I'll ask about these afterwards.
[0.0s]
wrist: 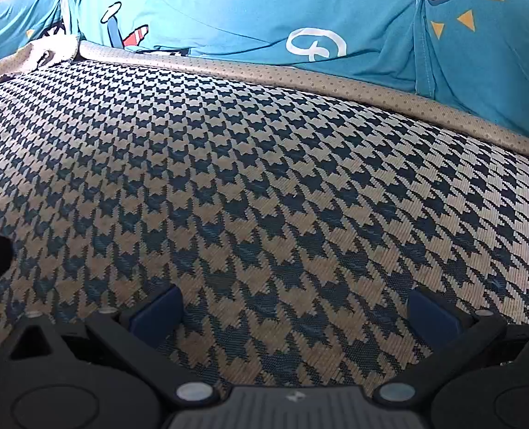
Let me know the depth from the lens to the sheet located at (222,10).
39.9 cm
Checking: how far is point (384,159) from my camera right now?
23.1 cm
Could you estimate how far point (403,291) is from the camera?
14.9 cm
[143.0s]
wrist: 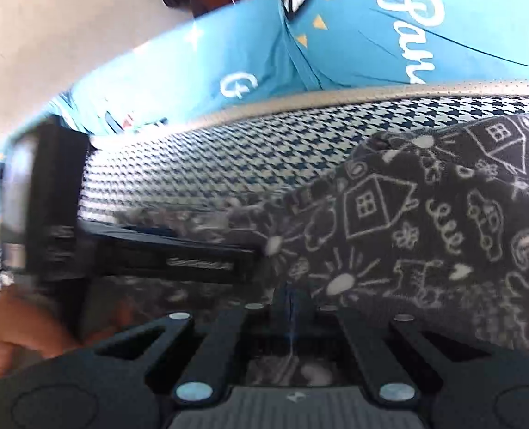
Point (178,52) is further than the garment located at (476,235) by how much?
40.6 cm
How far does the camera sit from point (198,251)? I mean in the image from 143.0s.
18.2 cm
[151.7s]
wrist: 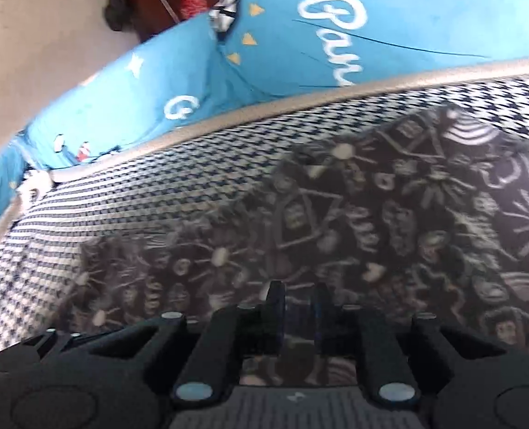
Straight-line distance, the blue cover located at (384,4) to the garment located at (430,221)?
31.5 cm
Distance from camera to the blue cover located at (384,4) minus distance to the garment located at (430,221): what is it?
16.6 cm
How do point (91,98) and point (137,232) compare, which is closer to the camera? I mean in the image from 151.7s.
point (137,232)
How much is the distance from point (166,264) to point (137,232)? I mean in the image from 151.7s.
14.5 cm
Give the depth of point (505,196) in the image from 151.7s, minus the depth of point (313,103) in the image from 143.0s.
-26.9 cm
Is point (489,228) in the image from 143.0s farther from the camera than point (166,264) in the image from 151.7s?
no
